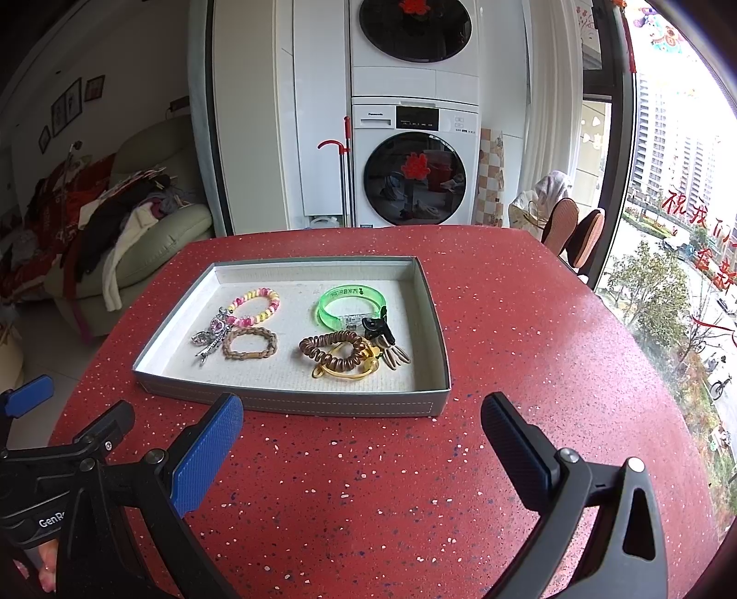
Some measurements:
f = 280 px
foreground pick, the grey tray located at 295,403 vs the red speckled table located at 529,322: The grey tray.
lens-to-point at 333,107 distance: 41.0 inches.
camera proximity the point at 223,278 vs the point at 576,314: The point at 576,314.
the silver charm clip located at 210,333 observed depth: 11.5 inches.
viewer distance to the point at 395,182: 48.6 inches.
the point at 180,195 depth: 41.4 inches.
the point at 562,169 camera distance: 34.2 inches.
the silver charm clip located at 210,333 distance from the point at 333,107: 48.4 inches.
